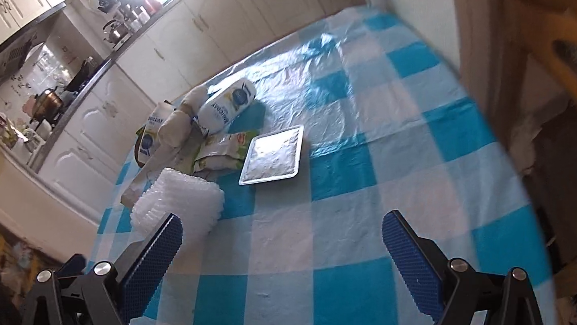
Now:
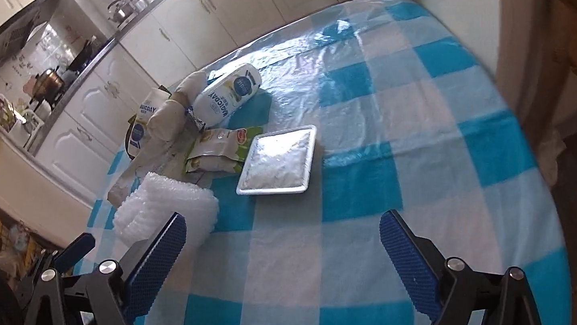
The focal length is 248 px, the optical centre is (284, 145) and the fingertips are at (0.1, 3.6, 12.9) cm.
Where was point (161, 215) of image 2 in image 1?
[176, 202]
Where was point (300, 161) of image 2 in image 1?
[291, 154]
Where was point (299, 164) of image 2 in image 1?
[291, 156]
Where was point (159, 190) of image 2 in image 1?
[175, 181]
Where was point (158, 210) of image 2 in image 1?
[174, 198]
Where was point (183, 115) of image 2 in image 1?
[189, 123]
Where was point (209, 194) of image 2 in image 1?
[216, 187]
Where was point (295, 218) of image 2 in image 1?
[289, 200]
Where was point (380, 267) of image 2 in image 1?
[362, 231]
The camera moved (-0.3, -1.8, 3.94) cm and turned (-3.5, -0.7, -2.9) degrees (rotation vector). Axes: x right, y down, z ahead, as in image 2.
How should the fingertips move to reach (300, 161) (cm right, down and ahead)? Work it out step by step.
In image 1: (291, 154)
Lens distortion: small
With the camera's turn undone = (291, 154) rotated by (3.5, 0.7, 2.9) degrees = (294, 139)
Disparity in y = 139 - 161 = -22 px
Pixels from centre = 139 - 145 = -6 px
Depth = (focal length * move down - pixels from centre * move ahead) / disparity = (248 * (-1.8) - (-6) * 3.94) / (-22) = (-446.4 - (-23.64)) / (-22) = -422.76 / (-22) = 19.2 cm
Right of the camera = (x - centre x) * depth / focal length = (300 - 284) * 19.2 / 248 = 1.2 cm
Down from the camera = (y - centre y) * depth / focal length = (161 - 145) * 19.2 / 248 = 1.2 cm
Offset = (right, down, depth) - fingertips = (1.2, 1.2, 19.2) - (0.1, 3.6, 12.9) = (1.1, -2.4, 6.3) cm
Between the fingers? no
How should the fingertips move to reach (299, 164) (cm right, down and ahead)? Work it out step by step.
In image 1: (291, 156)
Lens distortion: small
With the camera's turn undone = (291, 156) rotated by (3.5, 0.7, 2.9) degrees = (294, 141)
Disparity in y = 141 - 164 = -23 px
Pixels from centre = 141 - 145 = -4 px
Depth = (focal length * move down - pixels from centre * move ahead) / disparity = (248 * (-1.8) - (-4) * 3.94) / (-23) = (-446.4 - (-15.76)) / (-23) = -430.64 / (-23) = 18.7 cm
Right of the camera = (x - centre x) * depth / focal length = (299 - 284) * 18.7 / 248 = 1.1 cm
Down from the camera = (y - centre y) * depth / focal length = (164 - 145) * 18.7 / 248 = 1.4 cm
Offset = (right, down, depth) - fingertips = (1.1, 1.4, 18.7) - (0.1, 3.6, 12.9) = (1.0, -2.2, 5.8) cm
Between the fingers? no
